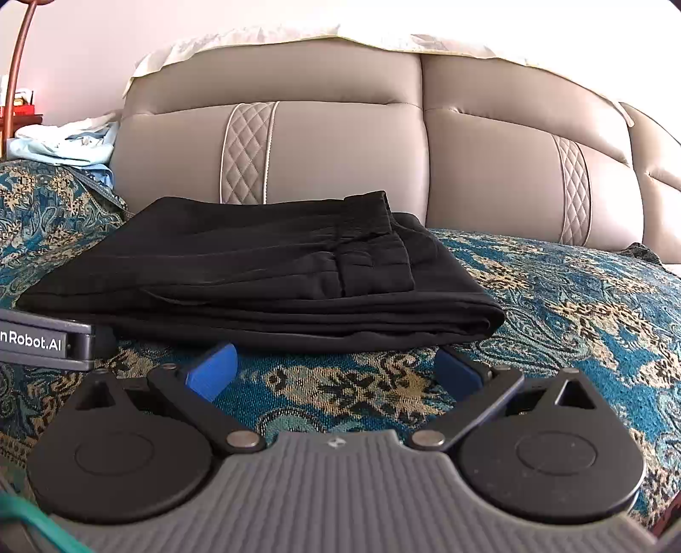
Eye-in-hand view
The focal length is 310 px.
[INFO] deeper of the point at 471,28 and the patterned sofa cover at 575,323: point at 471,28
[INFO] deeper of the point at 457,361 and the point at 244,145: point at 244,145
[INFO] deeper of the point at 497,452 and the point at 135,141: point at 135,141
